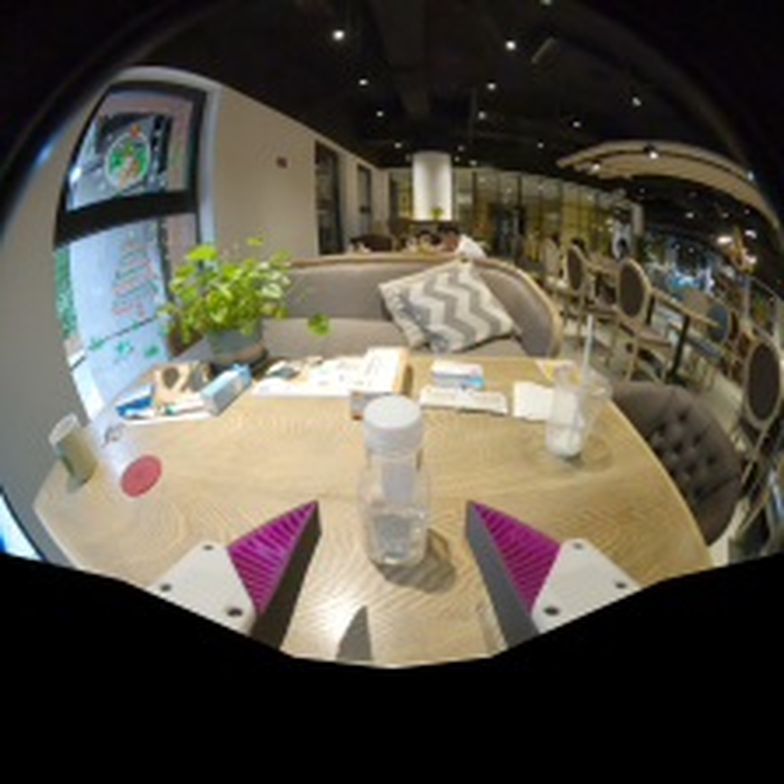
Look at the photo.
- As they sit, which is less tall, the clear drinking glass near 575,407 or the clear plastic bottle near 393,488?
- the clear drinking glass
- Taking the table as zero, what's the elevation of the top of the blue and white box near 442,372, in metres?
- roughly 0.021 m
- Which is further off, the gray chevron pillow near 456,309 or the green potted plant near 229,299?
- the gray chevron pillow
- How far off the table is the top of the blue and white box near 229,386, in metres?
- roughly 0.039 m
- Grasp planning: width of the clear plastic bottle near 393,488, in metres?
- roughly 0.052 m
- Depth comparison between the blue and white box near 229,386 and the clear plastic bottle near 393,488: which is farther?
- the blue and white box
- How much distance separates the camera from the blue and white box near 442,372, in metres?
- roughly 0.547 m
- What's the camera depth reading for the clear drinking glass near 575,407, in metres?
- roughly 0.334 m
